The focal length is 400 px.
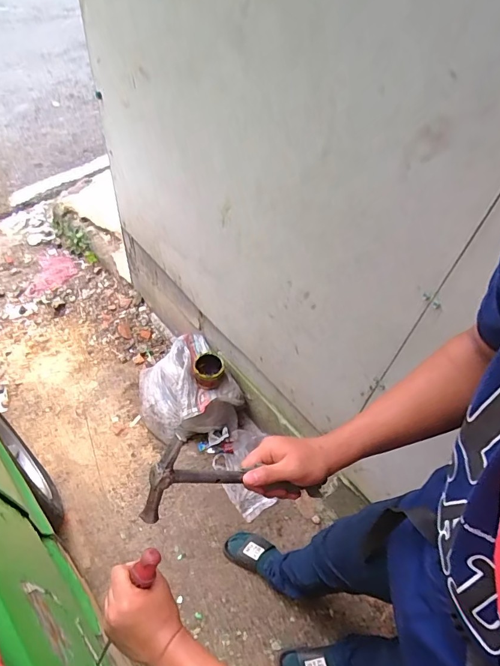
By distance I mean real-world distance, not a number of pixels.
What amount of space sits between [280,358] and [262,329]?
92 millimetres

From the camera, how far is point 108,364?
161.8 cm

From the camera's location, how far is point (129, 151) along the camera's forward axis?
49.89 inches

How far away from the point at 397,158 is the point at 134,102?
0.782 metres

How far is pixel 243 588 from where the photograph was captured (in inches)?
42.24

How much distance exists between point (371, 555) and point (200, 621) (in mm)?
704

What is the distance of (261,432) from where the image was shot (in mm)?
1386

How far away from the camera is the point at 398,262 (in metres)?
0.725

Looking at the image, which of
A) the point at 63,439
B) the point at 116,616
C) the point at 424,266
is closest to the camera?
the point at 116,616

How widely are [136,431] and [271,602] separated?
2.413ft

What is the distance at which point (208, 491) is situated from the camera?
1.254 m

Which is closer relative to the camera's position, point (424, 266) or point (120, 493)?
point (424, 266)

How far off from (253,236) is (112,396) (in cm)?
88.4

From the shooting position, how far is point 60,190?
2321 mm

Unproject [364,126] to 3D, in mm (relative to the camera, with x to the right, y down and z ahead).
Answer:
(151, -276, 665)

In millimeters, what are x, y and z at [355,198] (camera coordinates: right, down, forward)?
(160, -201, 729)

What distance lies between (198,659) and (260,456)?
22.4 centimetres

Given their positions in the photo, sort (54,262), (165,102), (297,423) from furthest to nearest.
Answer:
(54,262)
(297,423)
(165,102)

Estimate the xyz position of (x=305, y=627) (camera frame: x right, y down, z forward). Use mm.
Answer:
(162, 837, 1019)

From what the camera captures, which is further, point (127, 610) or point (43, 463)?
point (43, 463)

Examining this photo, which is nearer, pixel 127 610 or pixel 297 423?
pixel 127 610

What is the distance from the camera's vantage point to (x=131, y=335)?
1712mm

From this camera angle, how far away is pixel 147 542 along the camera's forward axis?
1.117 m
